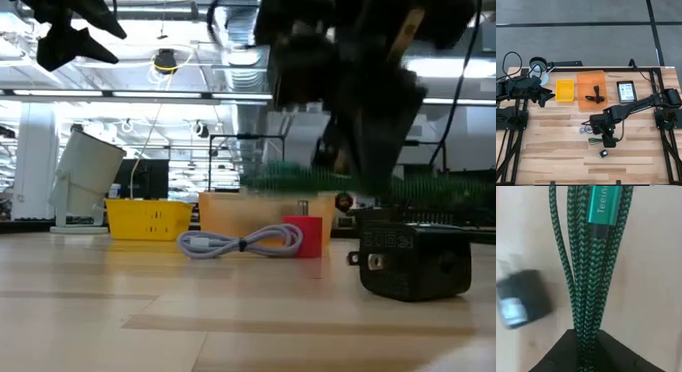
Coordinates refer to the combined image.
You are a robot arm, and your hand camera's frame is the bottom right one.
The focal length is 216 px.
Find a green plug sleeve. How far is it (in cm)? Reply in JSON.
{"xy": [604, 208], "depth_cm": 8.1}
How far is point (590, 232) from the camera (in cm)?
8.6
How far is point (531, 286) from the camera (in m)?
0.153
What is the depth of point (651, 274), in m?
0.143
